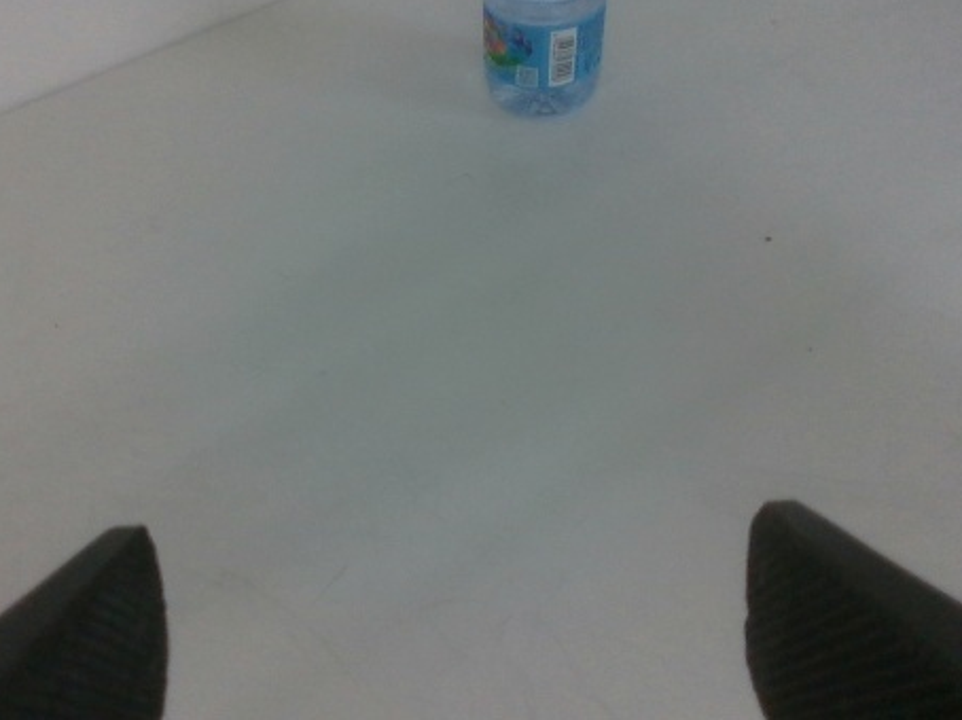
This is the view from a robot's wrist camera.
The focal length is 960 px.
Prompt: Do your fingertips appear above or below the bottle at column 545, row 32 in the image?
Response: Below

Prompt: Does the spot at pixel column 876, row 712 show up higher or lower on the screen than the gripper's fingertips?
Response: Lower

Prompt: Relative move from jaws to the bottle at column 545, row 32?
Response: Right by 53 mm, then up by 43 mm, then forward by 413 mm

